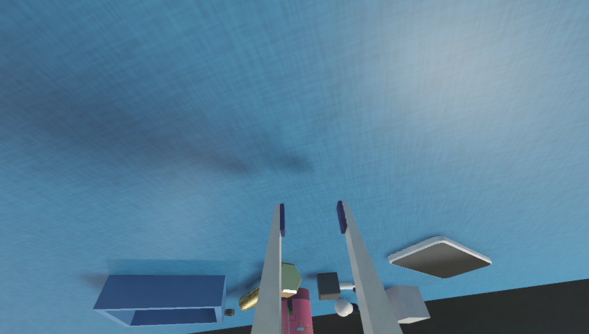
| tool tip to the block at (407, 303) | 13 in |
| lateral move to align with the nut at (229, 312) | 5 in to the left |
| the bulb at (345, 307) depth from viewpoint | 15 in |
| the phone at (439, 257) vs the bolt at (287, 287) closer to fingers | The bolt |
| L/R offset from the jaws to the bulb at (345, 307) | 3 in to the right |
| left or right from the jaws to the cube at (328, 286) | Right |
